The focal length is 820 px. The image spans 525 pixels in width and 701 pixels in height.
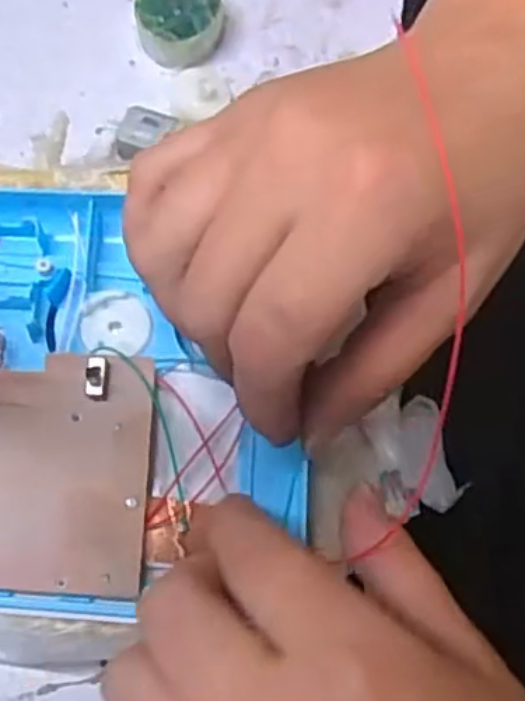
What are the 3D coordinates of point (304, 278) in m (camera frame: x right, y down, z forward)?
(0.009, -0.016, 0.194)

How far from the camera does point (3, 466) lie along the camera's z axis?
0.803 ft

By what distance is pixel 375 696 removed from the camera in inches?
6.46

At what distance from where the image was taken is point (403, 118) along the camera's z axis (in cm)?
19.6

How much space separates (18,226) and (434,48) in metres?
0.137

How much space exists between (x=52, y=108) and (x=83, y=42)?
31 mm

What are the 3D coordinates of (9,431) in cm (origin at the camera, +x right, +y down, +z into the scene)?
(-8.0, 2.5, 24.7)

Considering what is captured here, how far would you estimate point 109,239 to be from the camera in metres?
0.273

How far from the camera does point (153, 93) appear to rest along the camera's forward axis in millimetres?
327

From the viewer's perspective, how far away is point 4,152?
317mm

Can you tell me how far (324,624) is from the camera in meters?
0.175

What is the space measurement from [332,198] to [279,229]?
0.58 inches

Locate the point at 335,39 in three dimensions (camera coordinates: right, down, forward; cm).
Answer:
(2.7, -12.0, 34.1)

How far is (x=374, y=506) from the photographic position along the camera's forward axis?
0.231m

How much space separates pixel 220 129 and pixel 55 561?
5.23 inches

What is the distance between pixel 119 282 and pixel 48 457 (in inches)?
2.50

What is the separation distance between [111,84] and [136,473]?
6.52 inches

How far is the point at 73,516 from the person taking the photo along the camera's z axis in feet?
0.794
